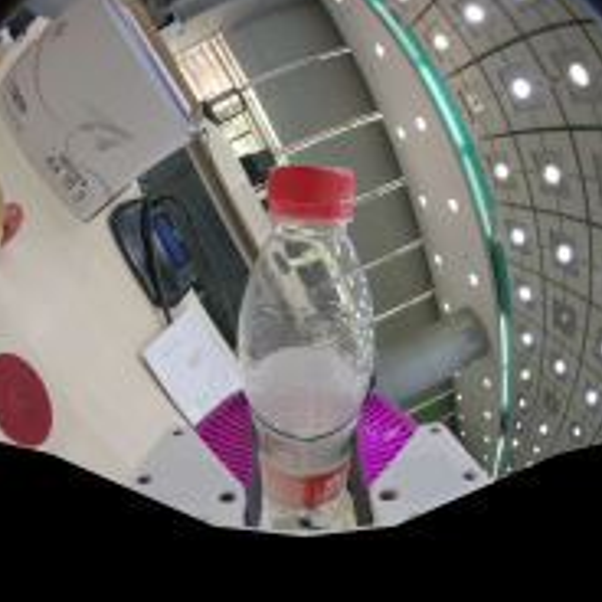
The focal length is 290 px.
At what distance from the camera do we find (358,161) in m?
4.67

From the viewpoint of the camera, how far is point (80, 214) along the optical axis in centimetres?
30.7

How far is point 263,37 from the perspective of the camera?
3175mm

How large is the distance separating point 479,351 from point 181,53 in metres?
7.29

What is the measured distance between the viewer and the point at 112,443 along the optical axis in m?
0.24

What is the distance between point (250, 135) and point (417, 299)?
5.00 meters

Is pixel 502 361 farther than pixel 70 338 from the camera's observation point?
Yes

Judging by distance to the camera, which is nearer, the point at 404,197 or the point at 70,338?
the point at 70,338

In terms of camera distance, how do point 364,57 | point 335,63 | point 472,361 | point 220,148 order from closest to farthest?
point 220,148, point 364,57, point 335,63, point 472,361

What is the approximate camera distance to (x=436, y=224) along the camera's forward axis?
4.48 m

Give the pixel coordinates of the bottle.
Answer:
(309, 322)

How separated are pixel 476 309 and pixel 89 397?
520.9cm

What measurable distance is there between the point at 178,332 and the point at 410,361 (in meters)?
4.42

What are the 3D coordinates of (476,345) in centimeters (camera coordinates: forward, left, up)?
(418.8, -297.4, -81.7)

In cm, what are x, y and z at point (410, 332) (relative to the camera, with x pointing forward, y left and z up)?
(676.1, -272.3, -81.2)

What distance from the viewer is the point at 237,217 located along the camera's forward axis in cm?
153.9

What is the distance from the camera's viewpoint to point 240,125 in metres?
4.01

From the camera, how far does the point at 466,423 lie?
7.07m
